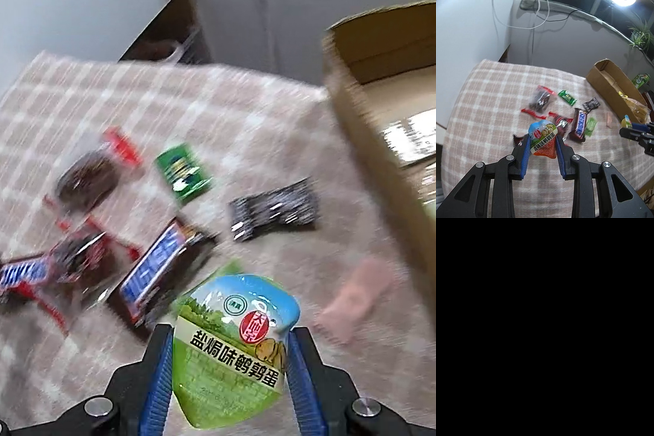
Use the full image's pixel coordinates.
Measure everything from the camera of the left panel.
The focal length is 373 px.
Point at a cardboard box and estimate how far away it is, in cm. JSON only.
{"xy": [352, 61], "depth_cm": 22.4}
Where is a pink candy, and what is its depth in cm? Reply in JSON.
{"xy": [355, 299], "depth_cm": 19.2}
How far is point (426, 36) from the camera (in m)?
0.22
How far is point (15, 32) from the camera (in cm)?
33.6
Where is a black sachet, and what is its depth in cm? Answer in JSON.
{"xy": [274, 212], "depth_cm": 21.5}
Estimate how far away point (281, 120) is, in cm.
25.0
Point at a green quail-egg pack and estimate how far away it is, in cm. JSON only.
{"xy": [234, 350], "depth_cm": 10.7}
